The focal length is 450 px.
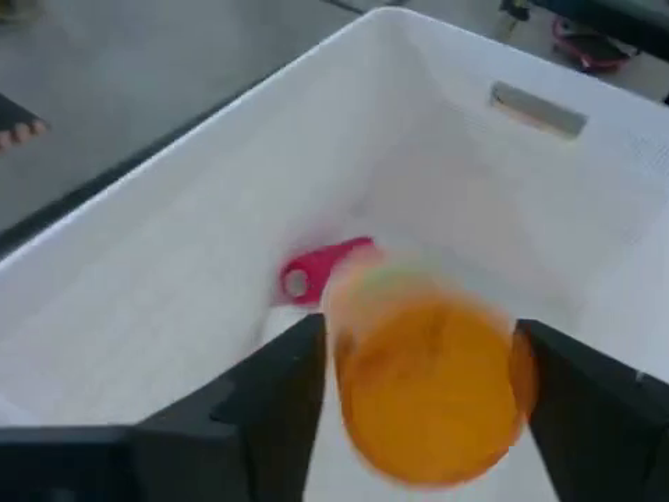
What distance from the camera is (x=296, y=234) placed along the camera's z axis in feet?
1.38

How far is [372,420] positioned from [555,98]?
32.3 cm

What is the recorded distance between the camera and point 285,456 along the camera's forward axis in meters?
0.07

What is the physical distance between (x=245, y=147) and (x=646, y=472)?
28.5cm

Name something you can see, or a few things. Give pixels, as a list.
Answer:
- orange bottle (424, 368)

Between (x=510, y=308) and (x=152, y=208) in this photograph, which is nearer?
(x=152, y=208)

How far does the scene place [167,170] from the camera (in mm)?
258

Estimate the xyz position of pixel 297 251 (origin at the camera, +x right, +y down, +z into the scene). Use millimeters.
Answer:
(-34, 1, 437)

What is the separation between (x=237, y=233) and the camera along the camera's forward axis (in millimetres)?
333

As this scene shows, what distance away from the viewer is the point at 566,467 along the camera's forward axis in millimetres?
77

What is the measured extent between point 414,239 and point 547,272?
0.498ft

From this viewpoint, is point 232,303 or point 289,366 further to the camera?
point 232,303

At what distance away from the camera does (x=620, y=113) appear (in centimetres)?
31.0

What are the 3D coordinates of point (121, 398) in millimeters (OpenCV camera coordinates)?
(-124, 87, 276)

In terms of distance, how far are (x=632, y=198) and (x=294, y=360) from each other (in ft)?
1.23

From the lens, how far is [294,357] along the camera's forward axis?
80 millimetres

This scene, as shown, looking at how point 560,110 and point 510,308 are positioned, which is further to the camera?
point 510,308

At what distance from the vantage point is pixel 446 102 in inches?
15.43
